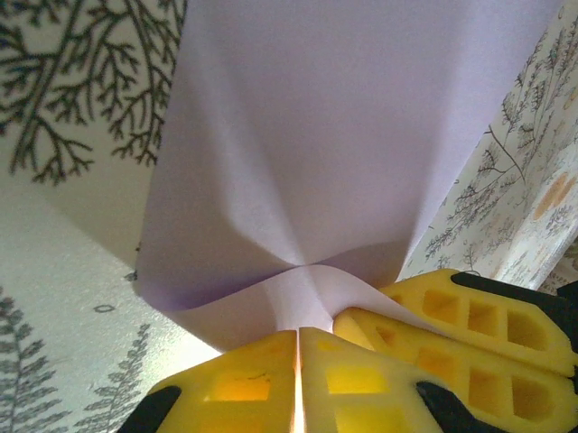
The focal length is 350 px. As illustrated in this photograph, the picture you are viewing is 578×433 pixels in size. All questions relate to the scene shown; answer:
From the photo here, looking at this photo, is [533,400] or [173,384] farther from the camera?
[533,400]

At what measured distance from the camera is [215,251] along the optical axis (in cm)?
6.9

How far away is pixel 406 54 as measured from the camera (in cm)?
7.6

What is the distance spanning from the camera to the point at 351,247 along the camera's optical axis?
10.2cm

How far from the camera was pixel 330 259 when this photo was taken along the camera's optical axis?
99 mm

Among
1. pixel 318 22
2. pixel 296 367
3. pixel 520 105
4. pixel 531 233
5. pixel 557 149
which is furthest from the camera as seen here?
pixel 531 233

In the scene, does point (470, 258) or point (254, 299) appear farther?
point (470, 258)

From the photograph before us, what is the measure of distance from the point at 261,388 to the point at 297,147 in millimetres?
49

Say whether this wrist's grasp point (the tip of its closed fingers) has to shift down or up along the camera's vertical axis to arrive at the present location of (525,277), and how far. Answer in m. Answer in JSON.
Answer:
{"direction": "down", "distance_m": 0.031}

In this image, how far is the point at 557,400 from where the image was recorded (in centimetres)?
8.7

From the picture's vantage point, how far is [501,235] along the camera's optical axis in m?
0.214

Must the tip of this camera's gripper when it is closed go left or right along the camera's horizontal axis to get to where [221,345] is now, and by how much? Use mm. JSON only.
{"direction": "left", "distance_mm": 19}

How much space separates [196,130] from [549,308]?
0.114 metres

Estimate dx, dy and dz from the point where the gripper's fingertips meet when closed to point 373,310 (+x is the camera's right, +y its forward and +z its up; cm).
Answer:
(2.3, 1.4, 0.6)

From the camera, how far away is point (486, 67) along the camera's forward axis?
0.327ft

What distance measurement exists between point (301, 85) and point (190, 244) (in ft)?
0.115

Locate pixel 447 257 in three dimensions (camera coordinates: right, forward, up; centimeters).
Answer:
(7.4, 16.7, -1.9)

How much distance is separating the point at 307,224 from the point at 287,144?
0.075ft

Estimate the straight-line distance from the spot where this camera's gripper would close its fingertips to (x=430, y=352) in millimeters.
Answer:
37

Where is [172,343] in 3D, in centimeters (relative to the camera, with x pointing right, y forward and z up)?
(-2.6, 7.5, -2.7)

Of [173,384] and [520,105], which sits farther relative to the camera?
[520,105]

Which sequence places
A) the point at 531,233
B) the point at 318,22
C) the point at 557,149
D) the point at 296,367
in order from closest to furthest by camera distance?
the point at 318,22, the point at 296,367, the point at 557,149, the point at 531,233

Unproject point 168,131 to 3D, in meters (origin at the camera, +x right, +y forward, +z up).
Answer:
(-0.018, 0.051, 0.013)

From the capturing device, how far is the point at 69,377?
2.45 inches

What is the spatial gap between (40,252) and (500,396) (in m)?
0.105

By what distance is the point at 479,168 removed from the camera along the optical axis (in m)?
0.134

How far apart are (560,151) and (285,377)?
215 mm
